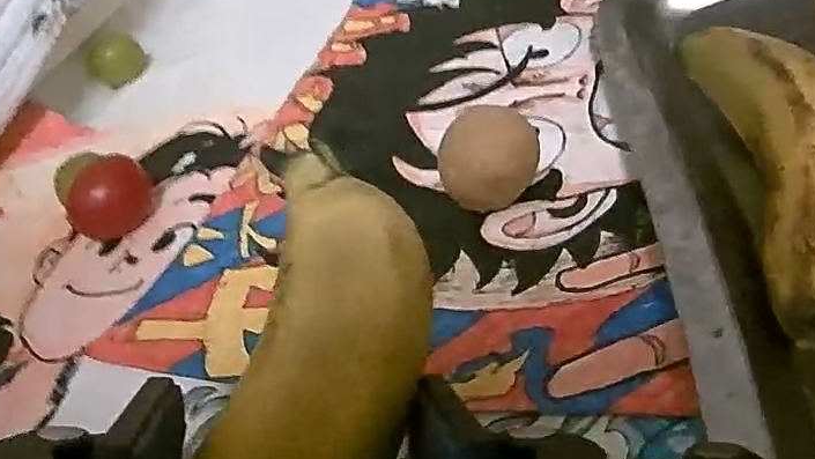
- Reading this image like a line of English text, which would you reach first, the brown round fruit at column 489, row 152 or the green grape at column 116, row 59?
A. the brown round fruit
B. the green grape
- B. the green grape
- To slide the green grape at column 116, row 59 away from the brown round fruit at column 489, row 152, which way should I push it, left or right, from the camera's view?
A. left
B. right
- A. left
